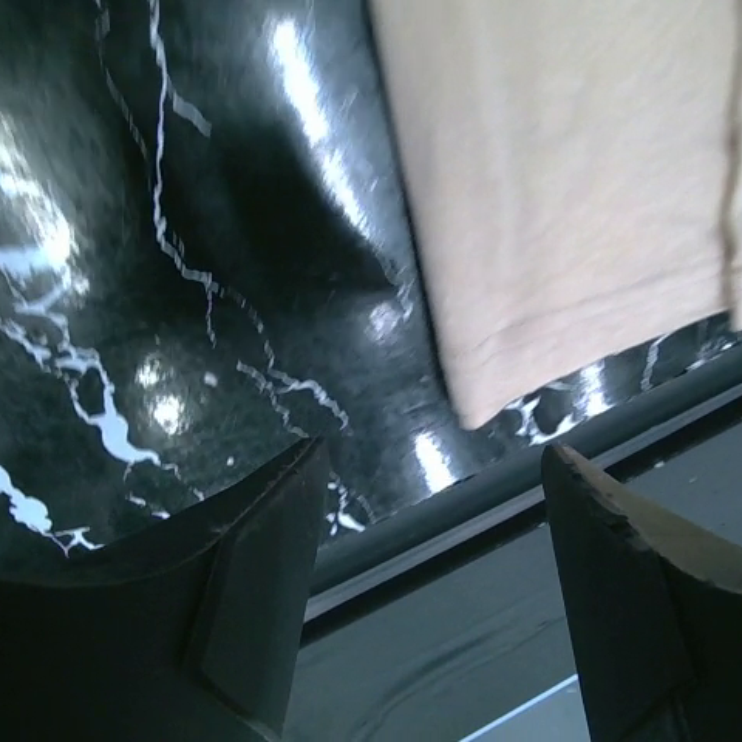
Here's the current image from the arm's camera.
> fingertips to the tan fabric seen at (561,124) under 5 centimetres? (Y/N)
N.
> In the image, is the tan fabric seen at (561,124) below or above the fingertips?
Above.
